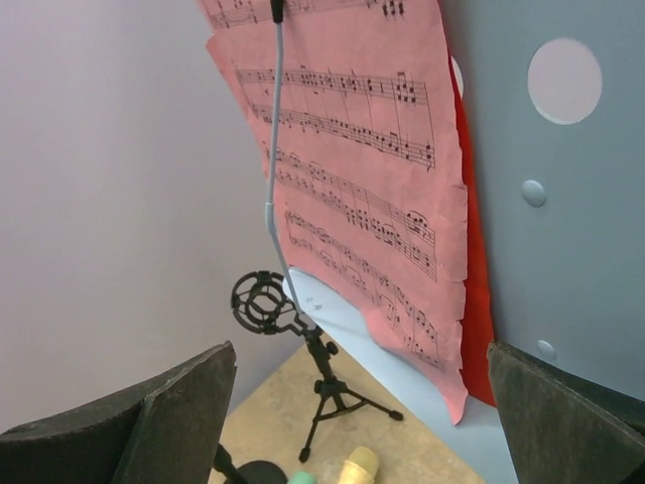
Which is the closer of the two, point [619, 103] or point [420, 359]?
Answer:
Point [619, 103] and point [420, 359] differ in depth, and the closer of them is point [619, 103].
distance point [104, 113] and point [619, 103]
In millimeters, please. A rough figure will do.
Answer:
The distance separating point [104, 113] and point [619, 103] is roughly 606 mm.
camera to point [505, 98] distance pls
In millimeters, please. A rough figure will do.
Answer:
The camera is separated from point [505, 98] by 114 mm.
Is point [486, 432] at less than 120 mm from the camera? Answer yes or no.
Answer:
no
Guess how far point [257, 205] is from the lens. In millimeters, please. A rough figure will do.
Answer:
By my estimate, point [257, 205] is 760 mm from the camera.
